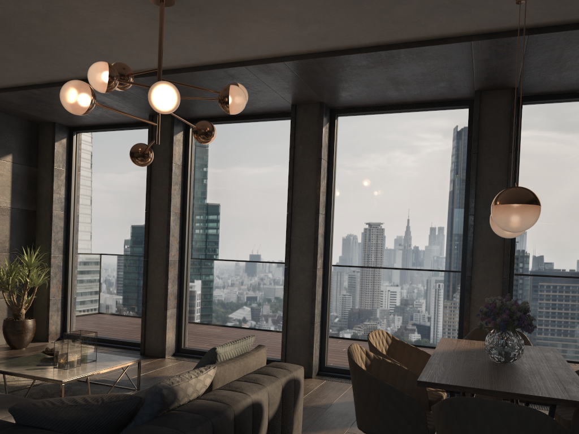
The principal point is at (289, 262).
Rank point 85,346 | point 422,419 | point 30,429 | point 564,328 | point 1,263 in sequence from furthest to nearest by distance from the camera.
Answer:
point 1,263
point 564,328
point 85,346
point 422,419
point 30,429

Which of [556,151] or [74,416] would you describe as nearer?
[74,416]

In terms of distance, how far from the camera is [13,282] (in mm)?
6392

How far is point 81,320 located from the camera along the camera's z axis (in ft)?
23.0

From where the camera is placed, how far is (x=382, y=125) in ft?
17.9

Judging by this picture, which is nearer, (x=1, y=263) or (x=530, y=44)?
(x=530, y=44)

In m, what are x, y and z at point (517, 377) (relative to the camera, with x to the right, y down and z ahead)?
(1.16, 0.59, 2.55)

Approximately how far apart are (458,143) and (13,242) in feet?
18.7

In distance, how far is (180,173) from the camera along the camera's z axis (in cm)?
627

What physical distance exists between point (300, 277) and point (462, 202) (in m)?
1.88

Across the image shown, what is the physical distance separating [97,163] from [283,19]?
421 centimetres

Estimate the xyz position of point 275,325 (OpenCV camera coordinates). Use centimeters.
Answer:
(-16, 74, 594)

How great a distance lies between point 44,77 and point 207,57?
6.30ft

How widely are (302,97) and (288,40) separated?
1282mm

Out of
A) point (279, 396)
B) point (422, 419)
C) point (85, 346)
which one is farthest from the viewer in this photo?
point (85, 346)

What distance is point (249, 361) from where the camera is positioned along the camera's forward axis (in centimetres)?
324

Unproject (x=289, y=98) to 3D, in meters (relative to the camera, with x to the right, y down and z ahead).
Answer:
(0.00, -1.75, 5.31)

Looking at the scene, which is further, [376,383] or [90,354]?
[90,354]

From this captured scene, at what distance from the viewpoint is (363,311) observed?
5.55m

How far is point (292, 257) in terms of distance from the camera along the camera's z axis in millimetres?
5570

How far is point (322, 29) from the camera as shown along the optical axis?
3765mm

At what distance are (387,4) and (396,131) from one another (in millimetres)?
2135

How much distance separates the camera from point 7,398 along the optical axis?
3.13m
